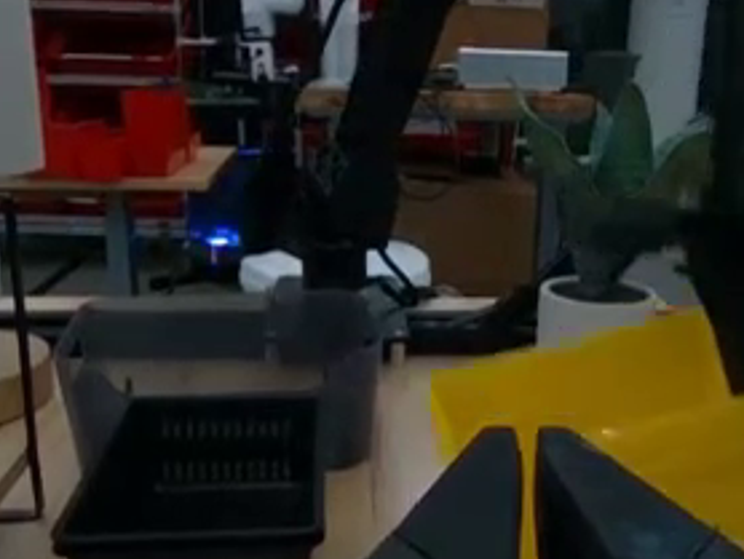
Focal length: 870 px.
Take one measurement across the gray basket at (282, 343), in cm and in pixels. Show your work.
Physical span ≈ 19.6 cm
Opposite edges: (60, 378), (376, 375)
Apparent span = √((376 − 60)² + (378 − 375)²) = 316 px
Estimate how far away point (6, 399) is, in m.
0.62
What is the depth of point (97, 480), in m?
0.41
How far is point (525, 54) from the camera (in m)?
2.22
